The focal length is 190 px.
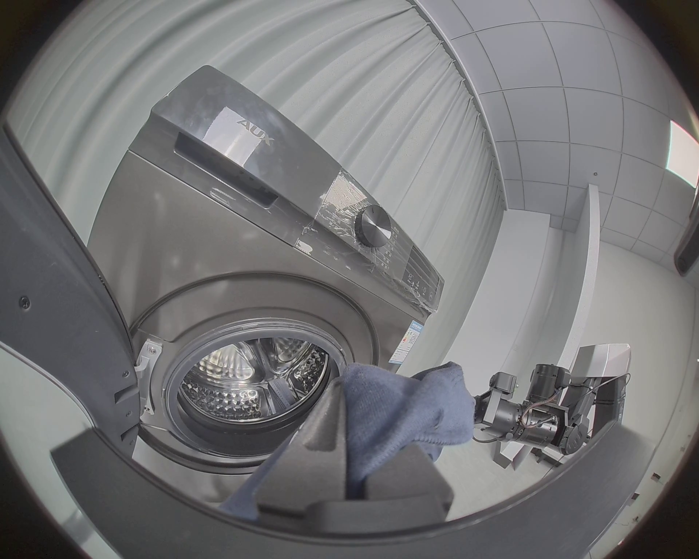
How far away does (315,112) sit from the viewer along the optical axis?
1.995ft

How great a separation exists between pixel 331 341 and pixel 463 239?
1.80 m

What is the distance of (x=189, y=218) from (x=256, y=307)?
127 mm

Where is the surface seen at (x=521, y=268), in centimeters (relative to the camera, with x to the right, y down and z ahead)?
(230.3, -14.4, 197.2)

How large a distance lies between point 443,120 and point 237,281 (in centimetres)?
174.5

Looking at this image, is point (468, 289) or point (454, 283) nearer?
point (454, 283)

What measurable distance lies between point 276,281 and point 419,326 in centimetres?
34.9

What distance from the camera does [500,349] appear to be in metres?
1.84

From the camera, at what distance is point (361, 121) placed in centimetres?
74.2

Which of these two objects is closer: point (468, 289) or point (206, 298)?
point (206, 298)

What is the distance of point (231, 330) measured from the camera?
0.672 ft

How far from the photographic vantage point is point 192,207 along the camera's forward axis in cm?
14.6

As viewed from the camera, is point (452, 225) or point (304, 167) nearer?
point (304, 167)

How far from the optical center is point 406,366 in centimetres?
164.7

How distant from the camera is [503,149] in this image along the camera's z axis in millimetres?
1548

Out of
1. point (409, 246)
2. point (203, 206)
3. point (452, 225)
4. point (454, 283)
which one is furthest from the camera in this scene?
point (454, 283)

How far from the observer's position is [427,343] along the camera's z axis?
68.96 inches

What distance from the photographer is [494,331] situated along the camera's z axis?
6.412 feet

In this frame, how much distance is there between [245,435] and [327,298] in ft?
1.20

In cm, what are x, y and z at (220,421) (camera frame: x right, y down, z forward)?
(-27.1, 30.2, 29.0)

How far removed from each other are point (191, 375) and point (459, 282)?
2123 millimetres

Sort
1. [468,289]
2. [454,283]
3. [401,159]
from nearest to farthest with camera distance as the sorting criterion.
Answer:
[401,159] < [454,283] < [468,289]

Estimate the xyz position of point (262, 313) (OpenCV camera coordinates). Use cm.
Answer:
(-11.2, 4.5, 22.8)
